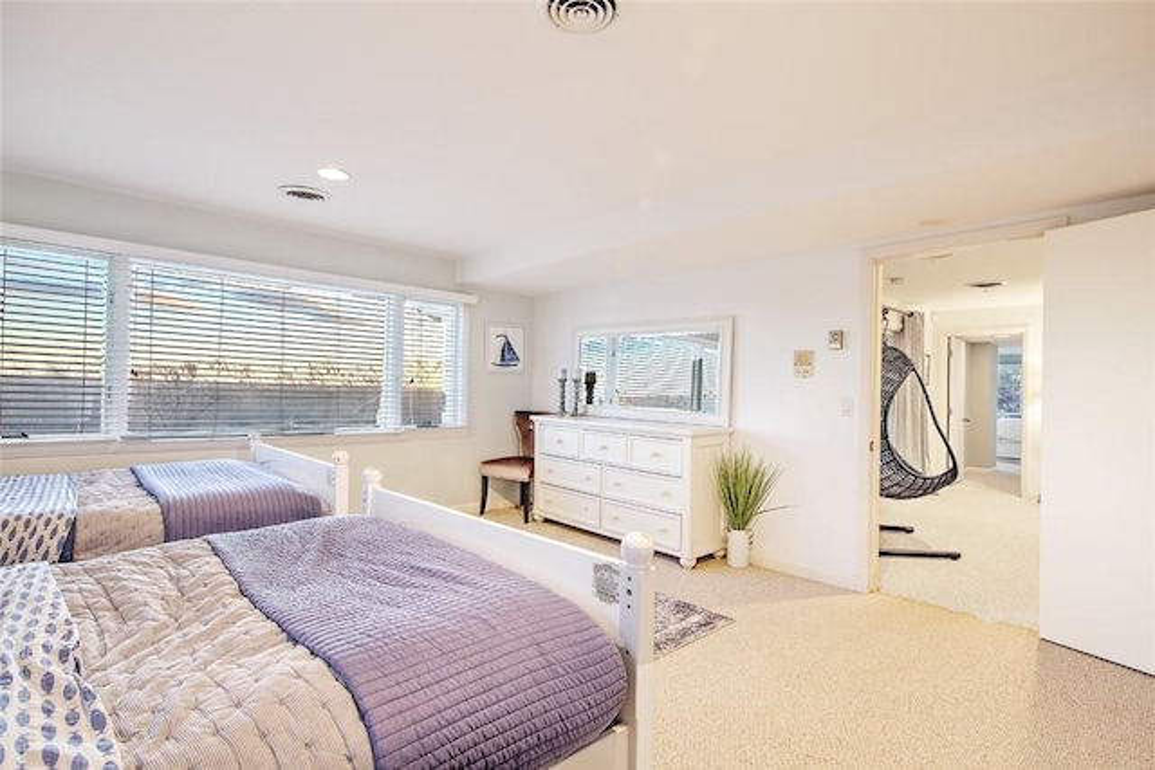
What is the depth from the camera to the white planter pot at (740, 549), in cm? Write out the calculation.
Opposite edges: (739, 530), (737, 568)
Actual span across the line of sight ≈ 25.1 cm
Span in the image = √((739 − 737)² + (568 − 530)²) = 38 px
Focal length ≈ 570 px
Depth = focal length × actual span ÷ span in the image = 570 × 25.1 ÷ 38 = 376.5 cm
